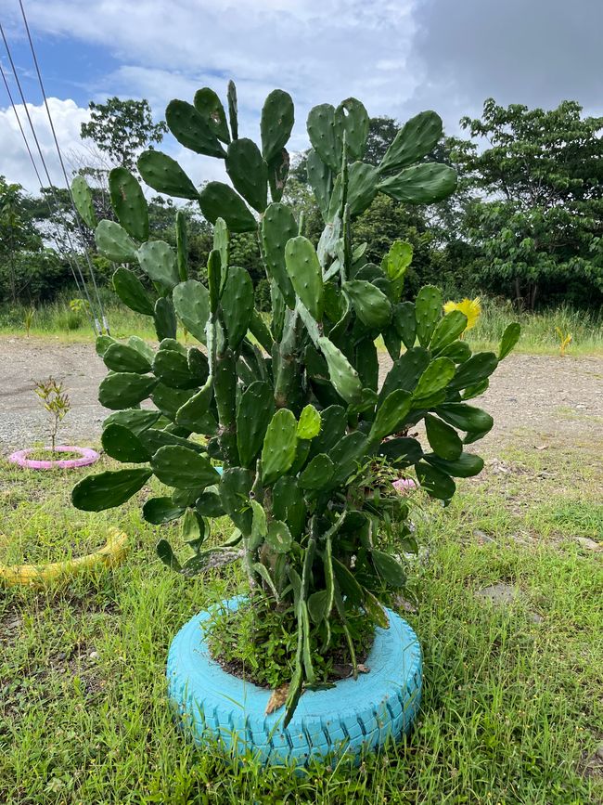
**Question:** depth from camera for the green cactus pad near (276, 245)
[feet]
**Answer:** About 7.4 feet.

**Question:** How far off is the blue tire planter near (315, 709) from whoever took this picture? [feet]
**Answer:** About 7.3 feet.

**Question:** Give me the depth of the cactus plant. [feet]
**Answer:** About 7.6 feet.

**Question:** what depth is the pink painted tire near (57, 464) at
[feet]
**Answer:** About 15.9 feet.

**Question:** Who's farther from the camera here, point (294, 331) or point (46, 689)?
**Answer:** Point (46, 689).

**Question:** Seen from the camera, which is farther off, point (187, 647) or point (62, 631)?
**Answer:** Point (62, 631).

